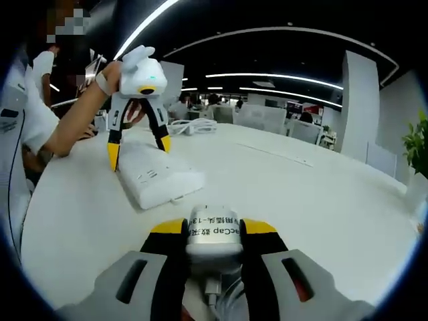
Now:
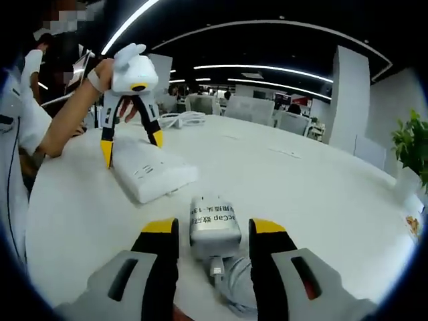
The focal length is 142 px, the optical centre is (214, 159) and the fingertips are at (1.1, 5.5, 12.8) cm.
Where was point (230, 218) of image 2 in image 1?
[233, 232]
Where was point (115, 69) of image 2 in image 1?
[123, 71]
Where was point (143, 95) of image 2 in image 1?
[151, 99]
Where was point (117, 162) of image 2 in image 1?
[122, 165]
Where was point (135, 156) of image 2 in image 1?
[140, 159]
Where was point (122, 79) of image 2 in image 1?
[130, 81]
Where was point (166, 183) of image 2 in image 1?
[170, 189]
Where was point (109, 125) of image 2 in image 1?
[116, 127]
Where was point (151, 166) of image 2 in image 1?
[155, 170]
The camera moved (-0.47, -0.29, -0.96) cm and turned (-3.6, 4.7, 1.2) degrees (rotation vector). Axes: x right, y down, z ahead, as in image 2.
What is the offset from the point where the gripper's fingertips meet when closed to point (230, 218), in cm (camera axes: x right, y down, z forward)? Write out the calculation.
Match in image 1: (233, 232)
Lens distortion: small
Corrected for the turn = (233, 232) rotated by (3.6, -4.7, -1.2) degrees = (222, 220)
Disparity in x = 222 - 230 = -8 px, too small to triangulate
Depth by eye ≈ 9.4 cm
Right of the camera ≈ 1.2 cm
Down from the camera ≈ 4.2 cm
Offset = (right, down, depth) - fingertips = (1.2, 4.2, 9.4) - (1.1, 5.5, 12.8) = (0.1, -1.3, -3.4) cm
Between the fingers? maybe
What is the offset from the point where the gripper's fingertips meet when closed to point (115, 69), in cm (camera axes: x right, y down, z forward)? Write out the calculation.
Match in image 1: (123, 71)
Lens distortion: too large to triangulate
Depth by eye ≈ 13.9 cm
Right of the camera ≈ -14.7 cm
Down from the camera ≈ -13.6 cm
Offset = (right, down, depth) - fingertips = (-14.7, -13.6, 13.9) - (1.1, 5.5, 12.8) = (-15.8, -19.1, 1.1) cm
Between the fingers? no
